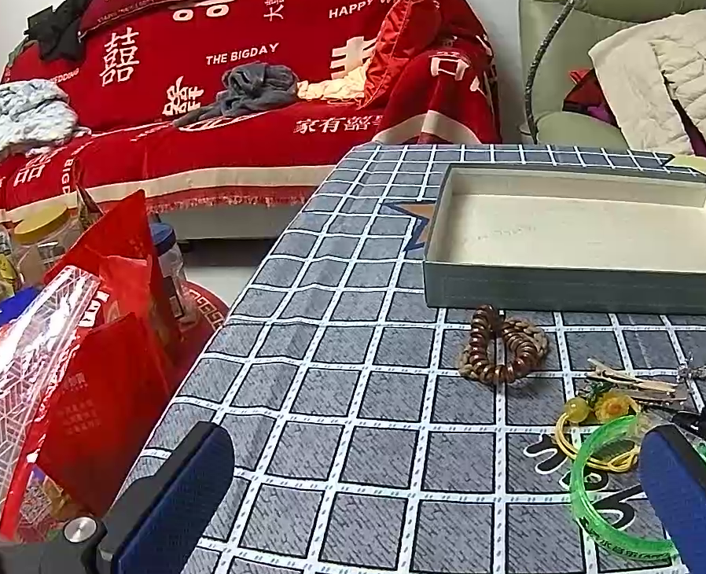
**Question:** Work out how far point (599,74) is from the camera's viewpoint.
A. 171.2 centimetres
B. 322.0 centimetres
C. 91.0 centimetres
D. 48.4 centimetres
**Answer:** C

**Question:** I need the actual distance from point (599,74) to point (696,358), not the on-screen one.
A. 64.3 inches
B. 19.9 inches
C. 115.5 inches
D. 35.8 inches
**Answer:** D

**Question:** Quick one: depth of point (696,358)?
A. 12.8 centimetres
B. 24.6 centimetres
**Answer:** B

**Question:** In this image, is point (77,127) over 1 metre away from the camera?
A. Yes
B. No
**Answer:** A

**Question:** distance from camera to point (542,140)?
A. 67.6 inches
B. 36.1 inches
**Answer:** B

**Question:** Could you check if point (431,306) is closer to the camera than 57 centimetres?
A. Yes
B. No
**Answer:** A

